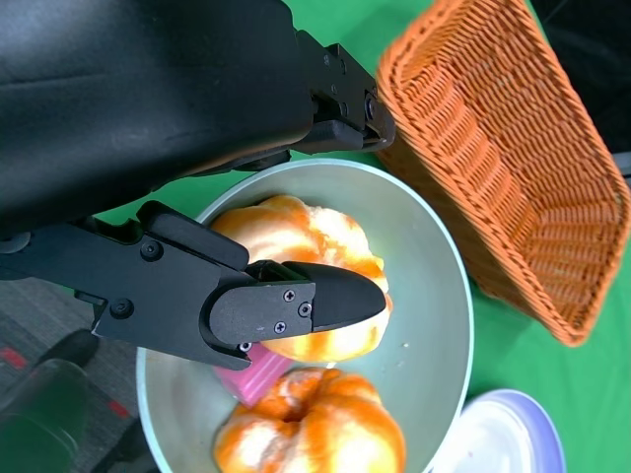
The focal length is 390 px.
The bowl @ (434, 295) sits 0.27 m from the camera.
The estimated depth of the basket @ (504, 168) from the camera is 0.41 m.
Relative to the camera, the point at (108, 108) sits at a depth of 0.06 m.
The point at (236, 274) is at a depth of 0.11 m.
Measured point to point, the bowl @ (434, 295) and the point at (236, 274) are 0.20 m apart.
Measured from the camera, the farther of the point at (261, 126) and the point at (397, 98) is the point at (397, 98).
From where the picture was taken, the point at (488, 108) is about 0.38 m away.
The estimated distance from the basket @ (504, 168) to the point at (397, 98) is 0.21 m.
